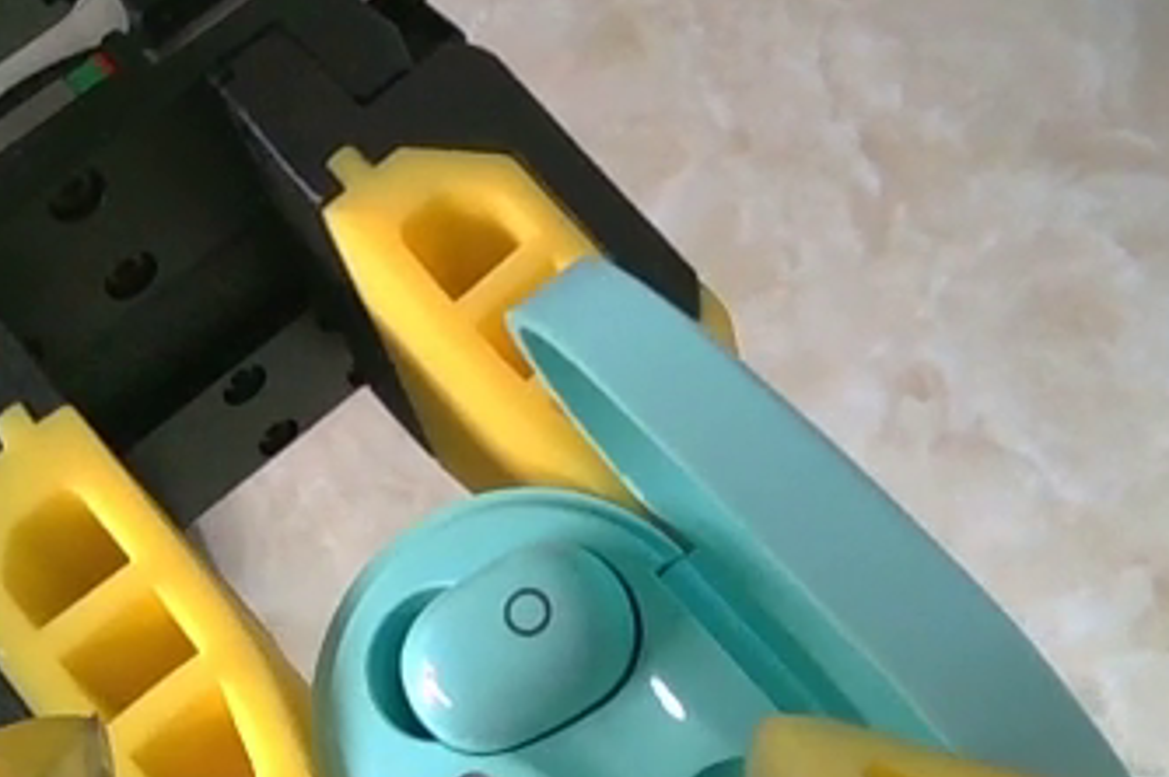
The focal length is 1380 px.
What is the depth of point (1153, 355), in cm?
42.0
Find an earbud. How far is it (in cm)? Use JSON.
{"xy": [530, 642], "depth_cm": 11.6}
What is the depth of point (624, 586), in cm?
11.8
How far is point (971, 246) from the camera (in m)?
0.46
